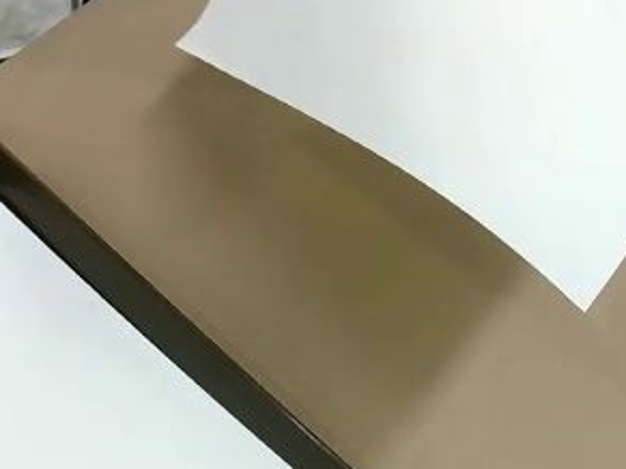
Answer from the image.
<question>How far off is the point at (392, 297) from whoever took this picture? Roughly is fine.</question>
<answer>19 in</answer>
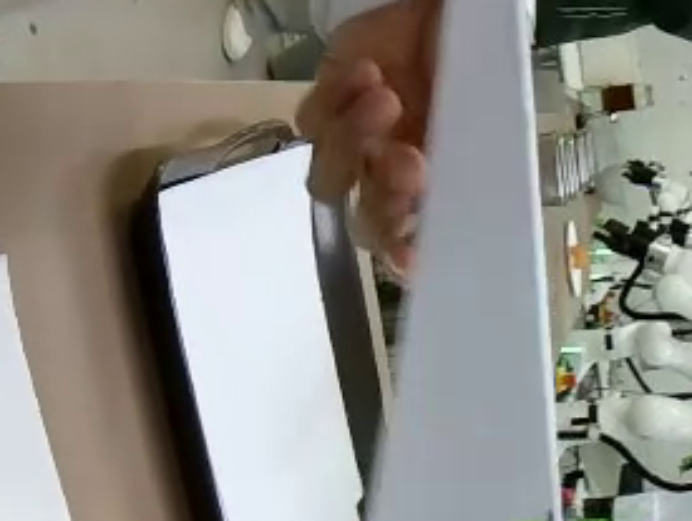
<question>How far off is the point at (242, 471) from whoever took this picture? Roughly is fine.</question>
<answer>22 in</answer>
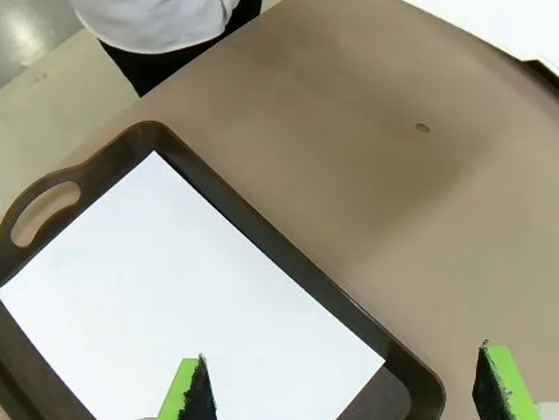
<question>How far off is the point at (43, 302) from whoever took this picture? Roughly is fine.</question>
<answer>16 in</answer>
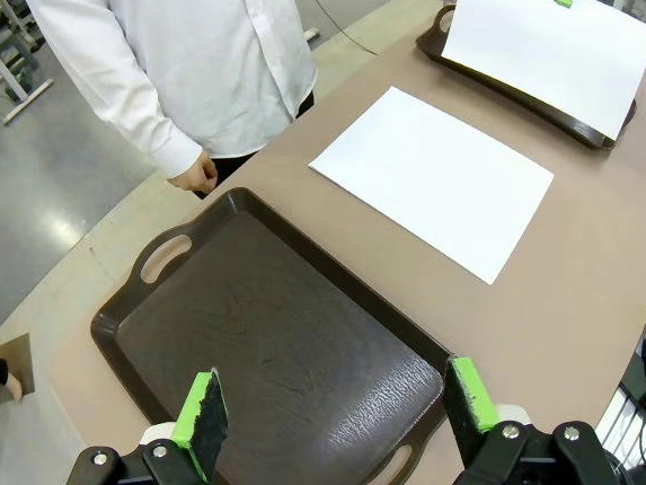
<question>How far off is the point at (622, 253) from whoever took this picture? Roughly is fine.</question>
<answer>19 in</answer>
